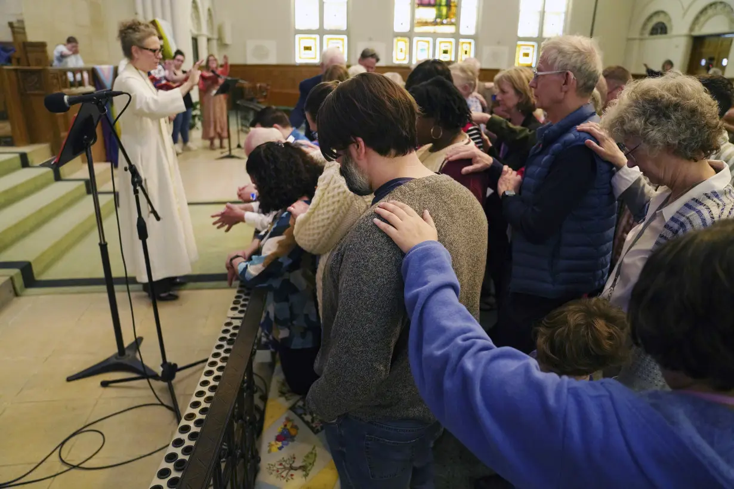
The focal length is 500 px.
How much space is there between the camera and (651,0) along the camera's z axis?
15031 millimetres

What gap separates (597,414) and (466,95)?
3715 millimetres

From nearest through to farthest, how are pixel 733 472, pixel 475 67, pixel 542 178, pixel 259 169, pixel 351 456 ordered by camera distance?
pixel 733 472
pixel 351 456
pixel 542 178
pixel 259 169
pixel 475 67

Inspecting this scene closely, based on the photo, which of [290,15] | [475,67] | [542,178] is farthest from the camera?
[290,15]

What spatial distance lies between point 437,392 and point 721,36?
16160 mm

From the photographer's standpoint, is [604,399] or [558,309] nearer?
[604,399]

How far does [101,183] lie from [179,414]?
4.56 metres

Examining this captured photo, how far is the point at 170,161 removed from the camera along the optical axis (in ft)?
11.1

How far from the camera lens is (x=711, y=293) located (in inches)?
22.8

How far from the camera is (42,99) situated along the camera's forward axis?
5.86m

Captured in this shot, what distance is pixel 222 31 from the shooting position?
14844 mm

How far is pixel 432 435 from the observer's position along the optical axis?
1.45m

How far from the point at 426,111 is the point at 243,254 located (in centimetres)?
115

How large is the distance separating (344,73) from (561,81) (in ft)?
5.40

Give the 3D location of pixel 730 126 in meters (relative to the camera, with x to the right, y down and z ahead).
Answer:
(2.39, -0.77, 3.29)

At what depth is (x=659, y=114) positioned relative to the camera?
1.36 m

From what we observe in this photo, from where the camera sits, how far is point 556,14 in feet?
52.9

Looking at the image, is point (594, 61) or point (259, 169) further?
point (259, 169)

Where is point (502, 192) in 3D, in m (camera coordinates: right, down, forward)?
(0.57, -0.22, 2.11)

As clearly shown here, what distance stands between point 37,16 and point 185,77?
6.42m

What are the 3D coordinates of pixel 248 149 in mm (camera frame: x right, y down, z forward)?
(-740, -594, 3131)

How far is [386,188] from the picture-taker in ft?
3.79

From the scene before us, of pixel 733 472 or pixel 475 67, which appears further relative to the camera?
pixel 475 67
